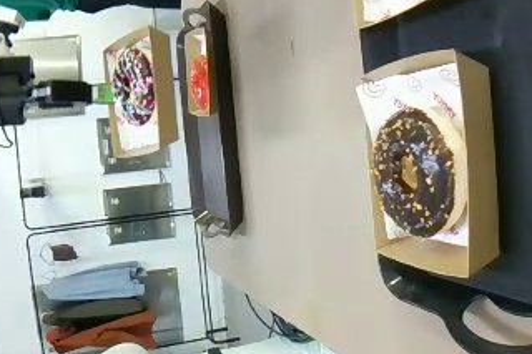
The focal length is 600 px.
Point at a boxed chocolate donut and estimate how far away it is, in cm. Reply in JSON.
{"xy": [428, 110], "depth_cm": 38.0}
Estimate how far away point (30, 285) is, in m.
4.180
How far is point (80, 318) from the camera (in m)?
4.139
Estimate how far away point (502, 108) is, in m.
0.352
